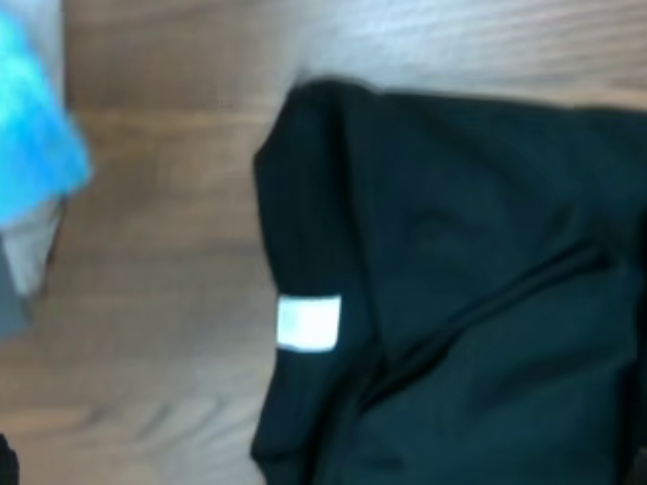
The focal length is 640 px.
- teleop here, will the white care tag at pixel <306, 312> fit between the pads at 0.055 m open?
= yep
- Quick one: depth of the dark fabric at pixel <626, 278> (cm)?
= 33.6
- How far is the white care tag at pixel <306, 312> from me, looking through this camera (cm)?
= 33.7
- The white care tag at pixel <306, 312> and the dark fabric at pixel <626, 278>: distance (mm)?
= 169
